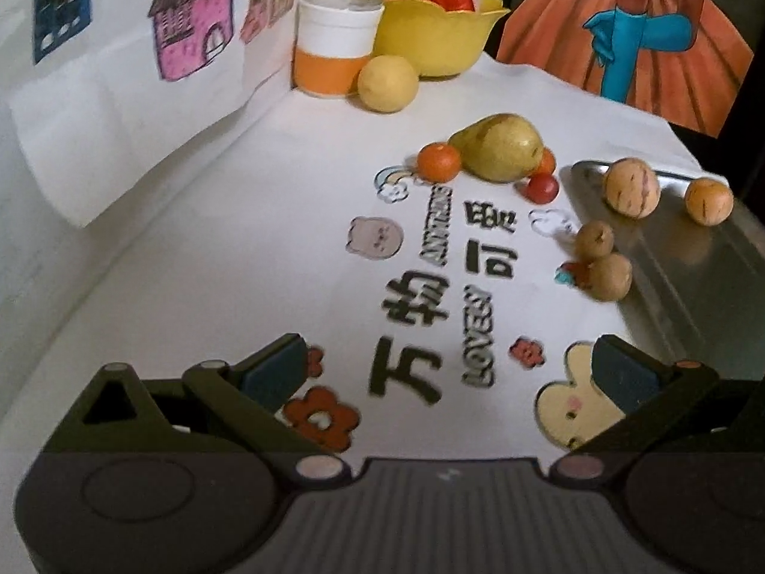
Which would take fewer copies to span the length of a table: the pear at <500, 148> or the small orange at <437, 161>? the pear
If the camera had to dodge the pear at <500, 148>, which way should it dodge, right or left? left
